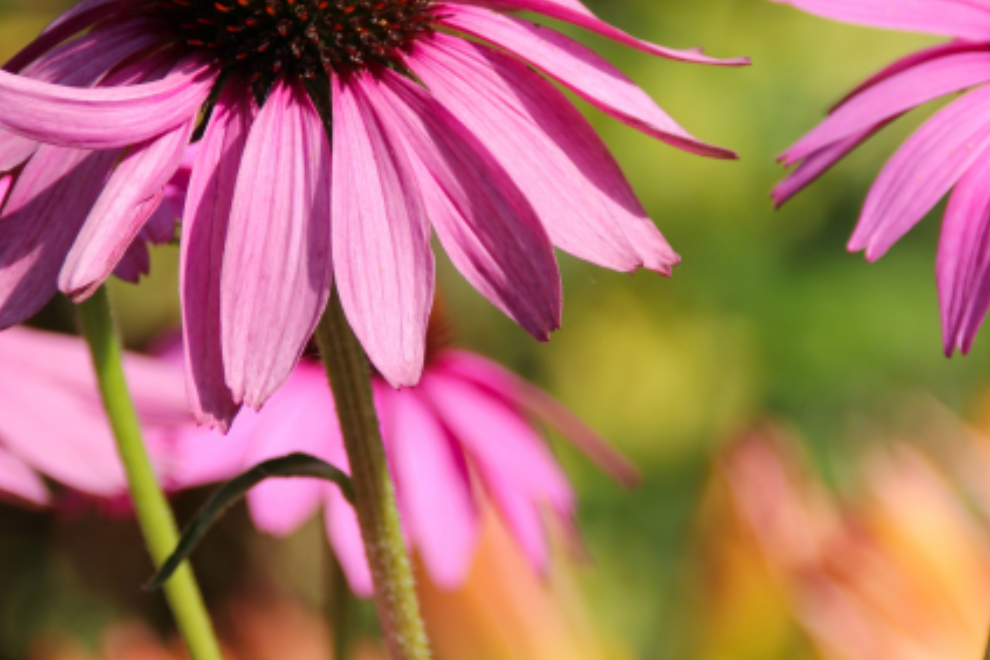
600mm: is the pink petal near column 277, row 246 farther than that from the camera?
no
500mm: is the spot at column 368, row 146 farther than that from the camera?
no
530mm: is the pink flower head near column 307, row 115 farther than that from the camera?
no
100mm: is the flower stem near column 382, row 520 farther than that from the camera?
yes
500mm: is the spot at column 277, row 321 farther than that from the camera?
no
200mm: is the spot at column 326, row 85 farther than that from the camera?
yes
